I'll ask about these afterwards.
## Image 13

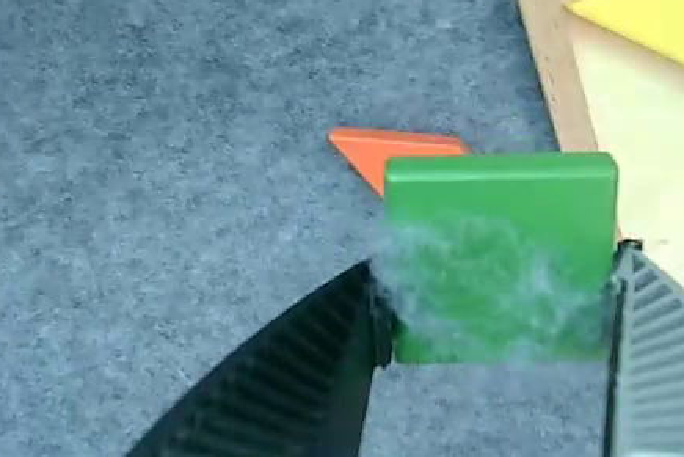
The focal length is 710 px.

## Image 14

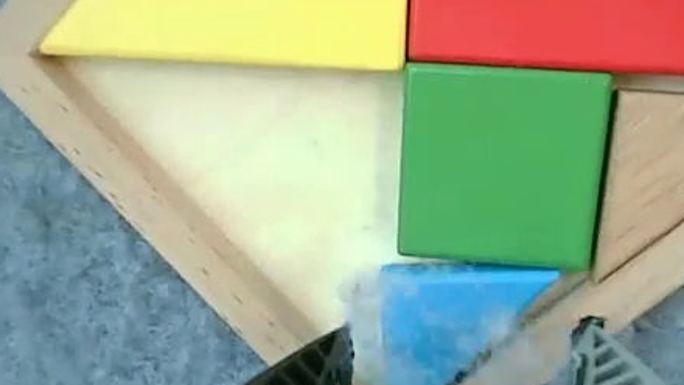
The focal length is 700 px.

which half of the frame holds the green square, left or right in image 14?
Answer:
Right.
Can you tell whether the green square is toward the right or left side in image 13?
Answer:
Right.
